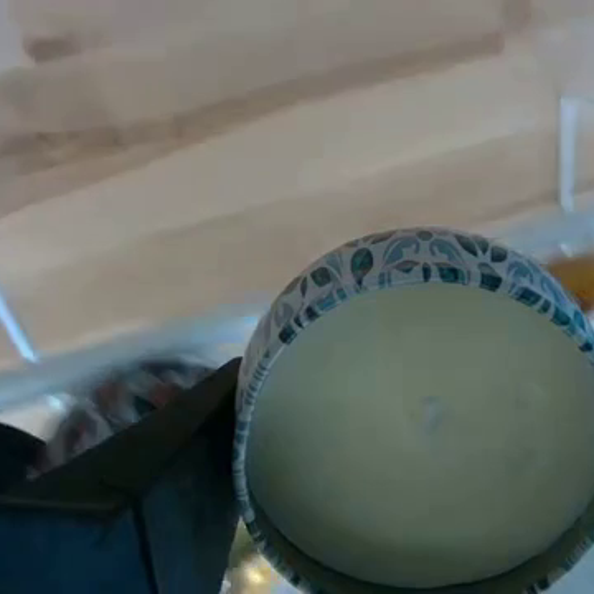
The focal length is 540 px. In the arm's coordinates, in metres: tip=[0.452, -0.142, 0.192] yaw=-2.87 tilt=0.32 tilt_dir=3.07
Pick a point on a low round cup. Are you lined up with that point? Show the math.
Low round cup: at (429, 405)
Going straight down, the gripper lands at: (426, 388)
Offset right in the image ≈ -0.005 m
Offset up in the image ≈ 0.008 m (measured in the arm's xy plane; from this camera angle, the point appears below the landing spot)
Image right, in the arm's axes = (cos(yaw), sin(yaw)) = (cos(-2.87), sin(-2.87)) = (-0.963, -0.268)
Image up, in the arm's axes = (-sin(yaw), cos(yaw)) = (0.268, -0.963)
Move = offset right * image right + offset up * image up = -0.005 * (-0.963, -0.268) + 0.008 * (0.268, -0.963) = (0.007, -0.006) m
Target = tip + move = (0.452, -0.142) + (0.007, -0.006) = (0.459, -0.148) m
Length of the move = sqrt(0.007^2 + (-0.006)^2) = 0.009 m
Lined up (within 0.02 m)? 0.009 < 0.02, so yes
